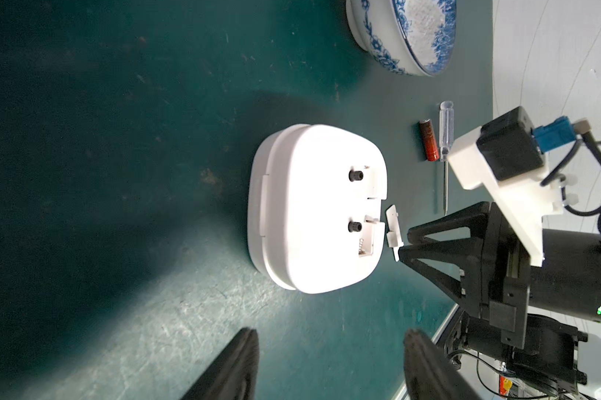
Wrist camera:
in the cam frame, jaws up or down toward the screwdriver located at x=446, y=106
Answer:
Up
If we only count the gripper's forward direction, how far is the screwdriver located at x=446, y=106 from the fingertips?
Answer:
28.7 centimeters
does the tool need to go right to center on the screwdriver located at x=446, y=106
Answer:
Yep
